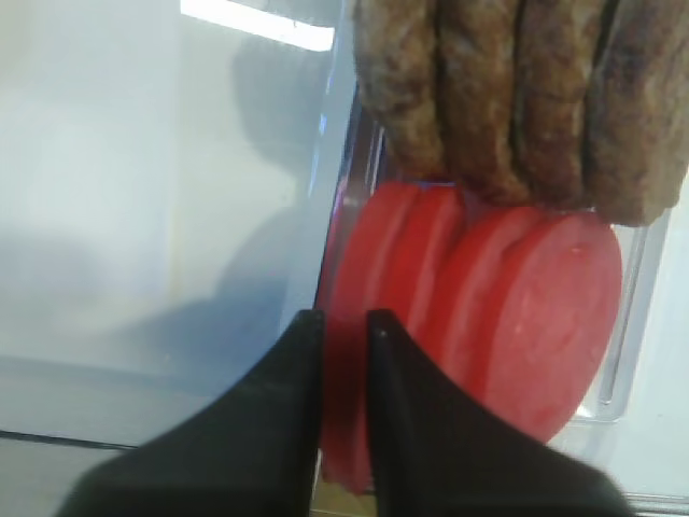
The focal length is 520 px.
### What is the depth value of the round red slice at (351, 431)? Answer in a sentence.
From the viewpoint of this photo, the round red slice at (351, 431) is 11.9 centimetres away.

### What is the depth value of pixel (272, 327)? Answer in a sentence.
From the viewpoint of this photo, pixel (272, 327) is 19.0 centimetres away.

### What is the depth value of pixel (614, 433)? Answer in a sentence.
From the viewpoint of this photo, pixel (614, 433) is 21.9 centimetres away.

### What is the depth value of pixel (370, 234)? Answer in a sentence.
From the viewpoint of this photo, pixel (370, 234) is 12.5 centimetres away.

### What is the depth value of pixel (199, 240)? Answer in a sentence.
From the viewpoint of this photo, pixel (199, 240) is 18.3 centimetres away.

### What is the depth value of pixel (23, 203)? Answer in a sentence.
From the viewpoint of this photo, pixel (23, 203) is 17.4 centimetres away.

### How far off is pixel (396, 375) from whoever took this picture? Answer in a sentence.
The image puts pixel (396, 375) at a depth of 8.7 centimetres.

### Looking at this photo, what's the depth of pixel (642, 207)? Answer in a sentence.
The depth of pixel (642, 207) is 15.1 centimetres.

